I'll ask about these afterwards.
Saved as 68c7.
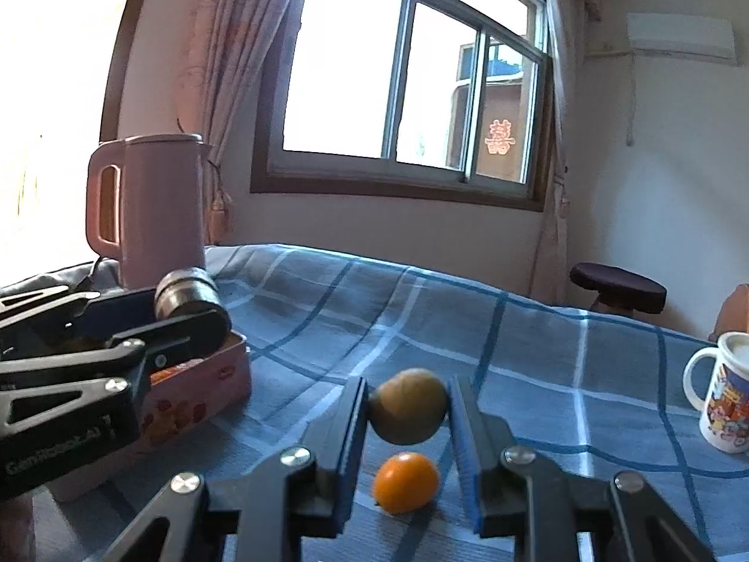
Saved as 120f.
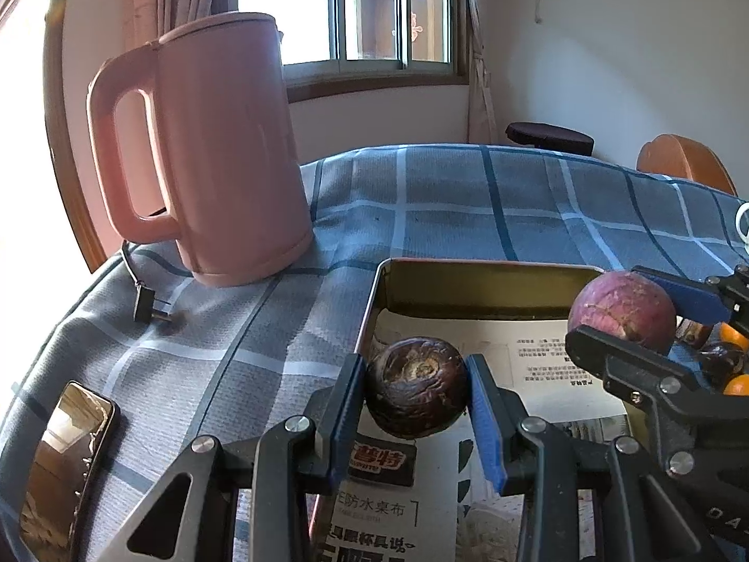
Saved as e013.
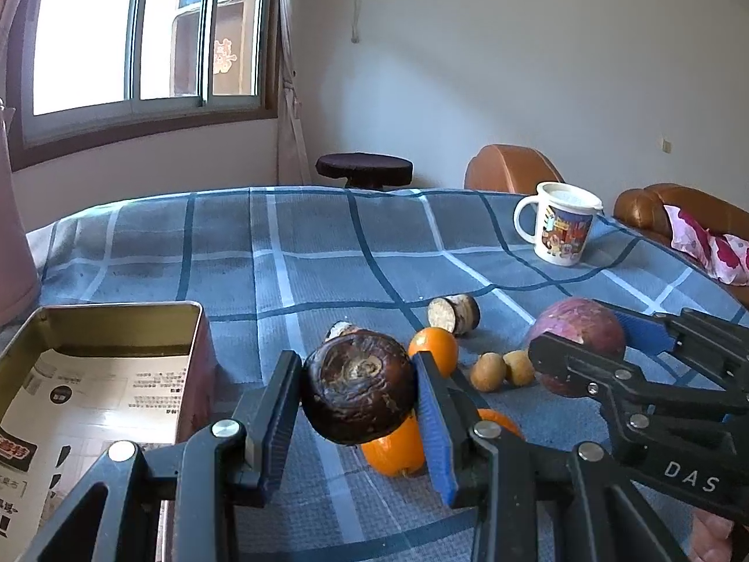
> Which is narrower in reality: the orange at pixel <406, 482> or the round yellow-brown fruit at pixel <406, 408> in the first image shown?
The round yellow-brown fruit
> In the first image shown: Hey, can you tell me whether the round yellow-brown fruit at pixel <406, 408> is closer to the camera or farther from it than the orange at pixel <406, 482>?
Closer
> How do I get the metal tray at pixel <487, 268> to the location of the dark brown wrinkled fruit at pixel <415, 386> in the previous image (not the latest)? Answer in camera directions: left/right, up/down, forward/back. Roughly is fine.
Left: 46 mm, down: 42 mm and back: 95 mm
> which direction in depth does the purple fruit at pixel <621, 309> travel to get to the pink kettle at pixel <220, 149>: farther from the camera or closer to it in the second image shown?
Farther
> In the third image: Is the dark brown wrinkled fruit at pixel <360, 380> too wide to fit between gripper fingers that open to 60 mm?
No
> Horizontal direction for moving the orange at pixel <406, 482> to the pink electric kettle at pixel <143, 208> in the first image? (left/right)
Left
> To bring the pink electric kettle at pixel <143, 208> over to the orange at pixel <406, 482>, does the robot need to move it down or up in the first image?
Down
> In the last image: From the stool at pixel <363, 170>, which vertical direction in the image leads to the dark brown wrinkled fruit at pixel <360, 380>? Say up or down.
Down
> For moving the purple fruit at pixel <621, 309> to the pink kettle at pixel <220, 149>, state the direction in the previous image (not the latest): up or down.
Up
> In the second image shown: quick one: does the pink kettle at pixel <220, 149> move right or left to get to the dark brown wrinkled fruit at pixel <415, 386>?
Right
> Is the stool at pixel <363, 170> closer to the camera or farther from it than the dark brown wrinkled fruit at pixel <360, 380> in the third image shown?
Farther
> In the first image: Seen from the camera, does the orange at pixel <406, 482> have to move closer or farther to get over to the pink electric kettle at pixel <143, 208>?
Farther
